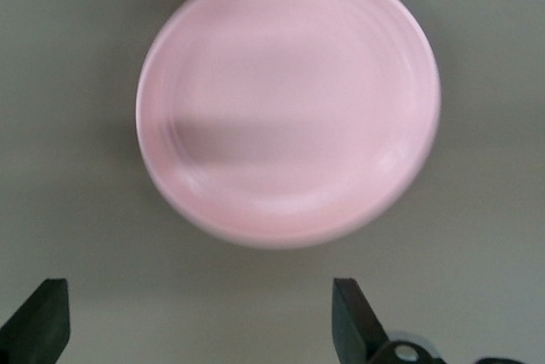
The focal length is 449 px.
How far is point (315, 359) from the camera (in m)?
0.415
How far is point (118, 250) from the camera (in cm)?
35.6
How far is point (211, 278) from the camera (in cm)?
37.3
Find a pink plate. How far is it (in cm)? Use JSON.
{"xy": [287, 103], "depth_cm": 31.0}
